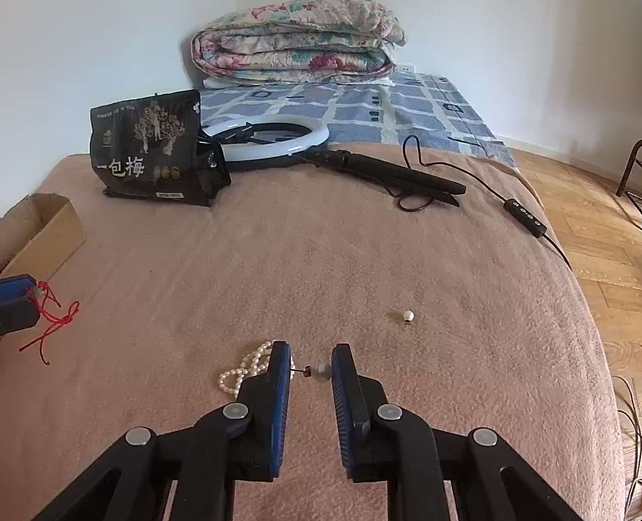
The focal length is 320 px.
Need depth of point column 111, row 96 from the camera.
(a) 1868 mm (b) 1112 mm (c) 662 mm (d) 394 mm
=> c
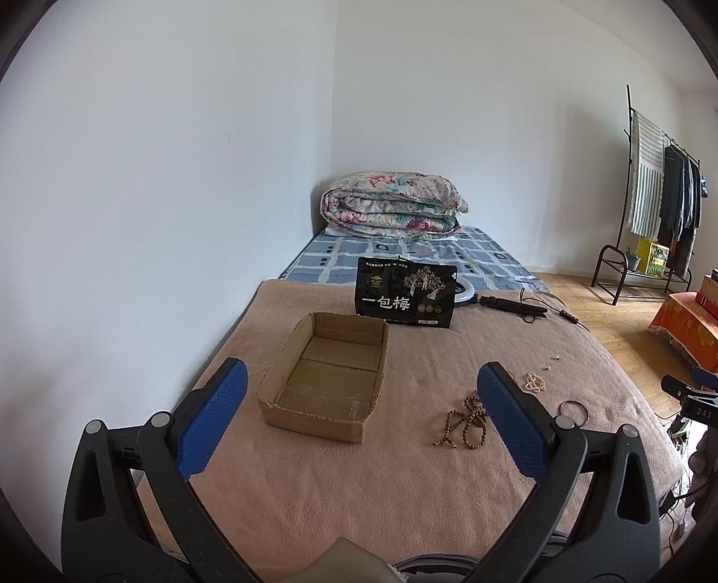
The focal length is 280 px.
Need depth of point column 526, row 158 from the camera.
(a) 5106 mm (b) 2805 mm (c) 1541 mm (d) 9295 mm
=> c
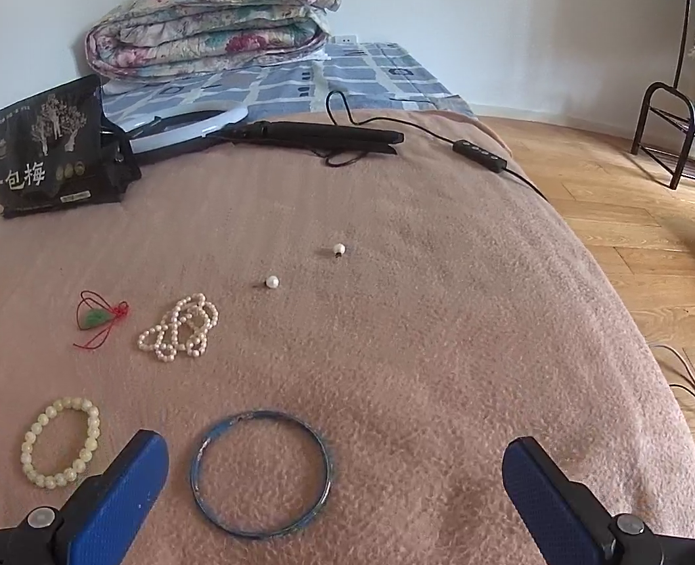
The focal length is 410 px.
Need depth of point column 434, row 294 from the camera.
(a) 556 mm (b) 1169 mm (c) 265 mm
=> c
